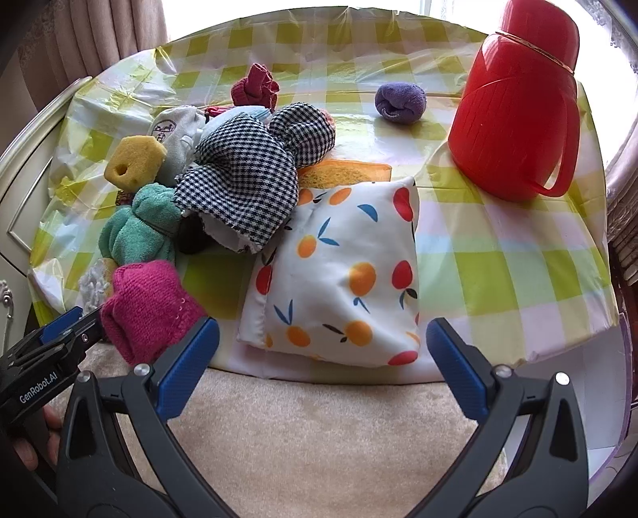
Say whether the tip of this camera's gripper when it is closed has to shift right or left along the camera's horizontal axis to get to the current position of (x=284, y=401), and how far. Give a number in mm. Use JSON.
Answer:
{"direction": "left", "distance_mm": 25}

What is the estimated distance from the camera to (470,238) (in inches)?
7.35

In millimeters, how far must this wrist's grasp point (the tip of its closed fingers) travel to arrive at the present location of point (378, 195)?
72

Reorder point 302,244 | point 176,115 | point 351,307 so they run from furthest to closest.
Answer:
point 176,115, point 302,244, point 351,307

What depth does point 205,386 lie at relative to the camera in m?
0.13

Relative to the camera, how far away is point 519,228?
0.621 feet

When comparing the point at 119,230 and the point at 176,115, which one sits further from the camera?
the point at 176,115

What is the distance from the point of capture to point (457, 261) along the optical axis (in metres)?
0.18

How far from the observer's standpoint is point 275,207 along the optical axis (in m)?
0.14

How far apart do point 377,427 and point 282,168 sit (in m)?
0.17

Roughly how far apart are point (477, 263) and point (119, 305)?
0.25 metres

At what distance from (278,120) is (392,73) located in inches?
14.30

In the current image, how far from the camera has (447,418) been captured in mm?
113

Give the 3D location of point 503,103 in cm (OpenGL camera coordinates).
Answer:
(16.0, 12.8, -14.3)

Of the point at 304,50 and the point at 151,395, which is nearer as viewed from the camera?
the point at 151,395

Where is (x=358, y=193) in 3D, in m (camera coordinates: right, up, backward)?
(0.021, 0.031, -0.139)

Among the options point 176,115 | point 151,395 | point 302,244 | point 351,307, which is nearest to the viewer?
point 151,395

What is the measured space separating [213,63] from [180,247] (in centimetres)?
46.7

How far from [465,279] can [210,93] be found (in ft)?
1.70

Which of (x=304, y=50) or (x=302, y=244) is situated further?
(x=304, y=50)

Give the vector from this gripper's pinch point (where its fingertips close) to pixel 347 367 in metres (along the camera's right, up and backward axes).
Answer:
(0.014, -0.040, -0.012)

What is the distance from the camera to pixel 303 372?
0.461 ft

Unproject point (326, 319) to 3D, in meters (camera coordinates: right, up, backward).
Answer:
(0.002, -0.035, -0.115)

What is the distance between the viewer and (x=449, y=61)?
1.107 feet

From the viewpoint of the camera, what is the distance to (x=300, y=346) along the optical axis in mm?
125

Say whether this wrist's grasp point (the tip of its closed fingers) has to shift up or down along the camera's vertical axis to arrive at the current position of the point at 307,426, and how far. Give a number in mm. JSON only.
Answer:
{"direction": "down", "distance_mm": 73}

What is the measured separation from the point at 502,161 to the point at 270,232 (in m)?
0.22
